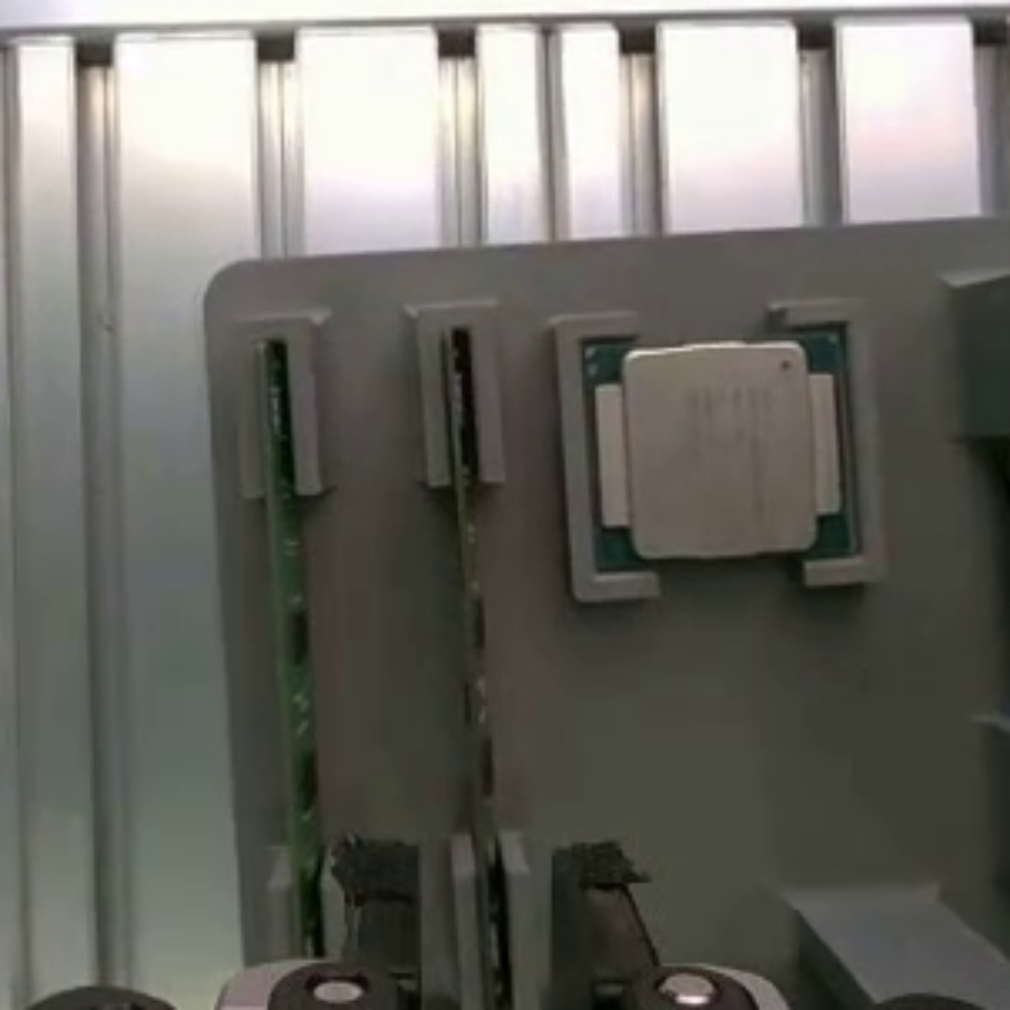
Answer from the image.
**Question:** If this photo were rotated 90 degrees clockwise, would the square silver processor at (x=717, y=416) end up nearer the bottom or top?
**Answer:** bottom

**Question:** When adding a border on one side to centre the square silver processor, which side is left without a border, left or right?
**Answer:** left

